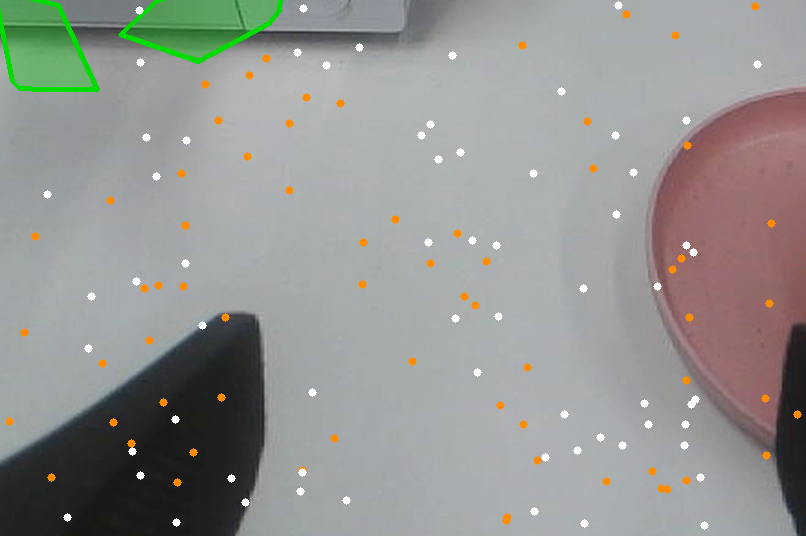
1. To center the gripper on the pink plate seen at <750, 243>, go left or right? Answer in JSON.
{"estimate": "right"}
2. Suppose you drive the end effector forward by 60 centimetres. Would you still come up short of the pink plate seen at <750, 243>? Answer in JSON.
{"estimate": false}
